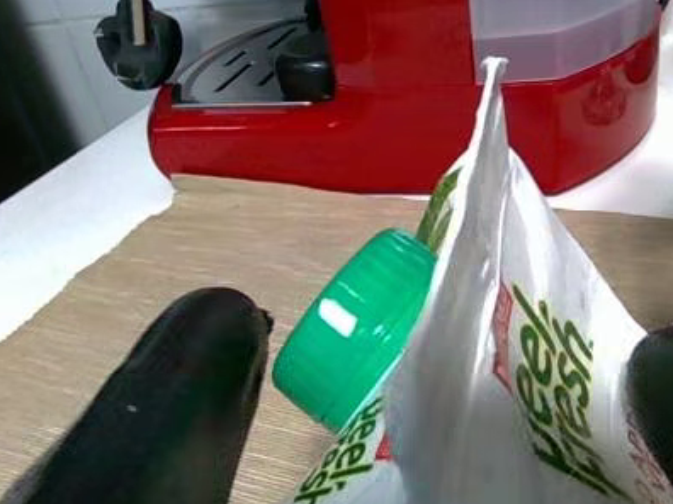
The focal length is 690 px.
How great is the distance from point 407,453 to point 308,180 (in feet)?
0.869

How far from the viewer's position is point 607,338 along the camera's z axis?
0.377 ft

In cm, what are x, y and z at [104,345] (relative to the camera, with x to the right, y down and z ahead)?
(-8.5, 3.5, 25.7)

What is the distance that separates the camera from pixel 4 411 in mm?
236

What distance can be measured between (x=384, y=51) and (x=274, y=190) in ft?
0.293

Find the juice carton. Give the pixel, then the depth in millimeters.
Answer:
[507, 443], 82 millimeters

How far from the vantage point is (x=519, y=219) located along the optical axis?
11.2cm

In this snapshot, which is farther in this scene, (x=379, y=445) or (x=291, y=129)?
(x=291, y=129)

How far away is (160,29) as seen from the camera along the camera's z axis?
0.378 m

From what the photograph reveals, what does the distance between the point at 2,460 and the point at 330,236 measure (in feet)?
0.480

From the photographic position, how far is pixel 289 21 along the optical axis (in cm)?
47.5

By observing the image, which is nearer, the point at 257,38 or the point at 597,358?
the point at 597,358

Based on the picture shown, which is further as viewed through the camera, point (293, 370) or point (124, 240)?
point (124, 240)

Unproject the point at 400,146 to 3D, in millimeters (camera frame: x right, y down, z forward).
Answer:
(28, -46, 303)

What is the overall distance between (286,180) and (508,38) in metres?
0.126

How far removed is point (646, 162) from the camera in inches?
11.96

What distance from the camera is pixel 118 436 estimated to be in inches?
2.52

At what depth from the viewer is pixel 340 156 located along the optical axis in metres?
0.317
